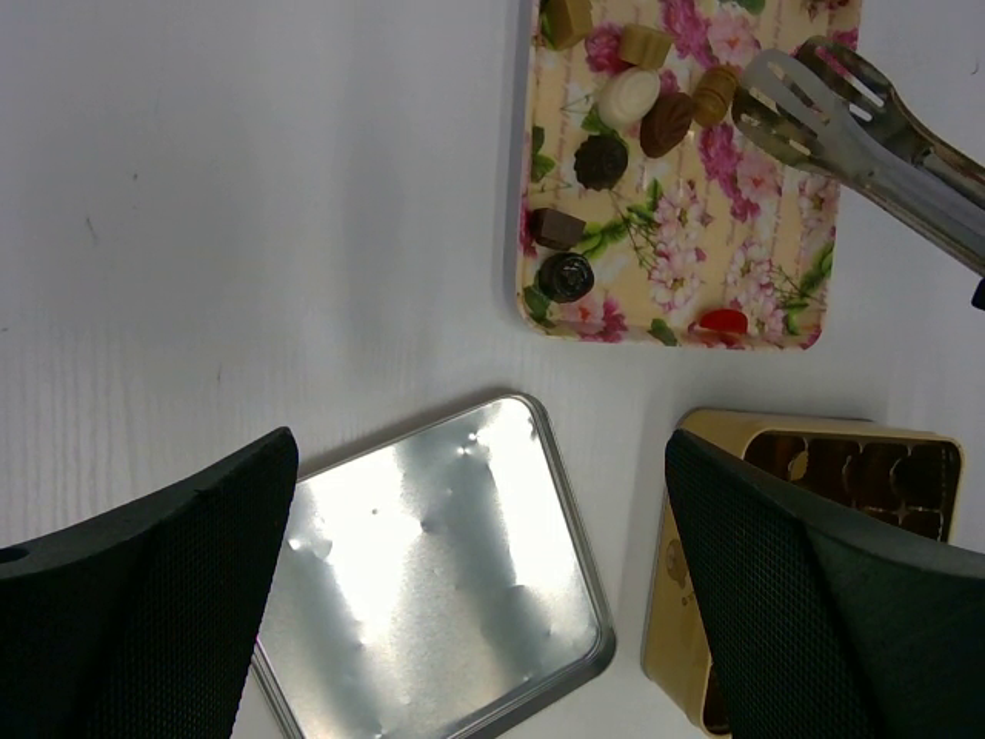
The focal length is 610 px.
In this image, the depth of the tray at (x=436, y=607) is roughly 13 inches.
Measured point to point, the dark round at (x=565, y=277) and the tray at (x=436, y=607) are 8 inches apart.
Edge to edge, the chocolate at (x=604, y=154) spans 1 inch.
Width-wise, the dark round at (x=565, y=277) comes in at 1 inch.
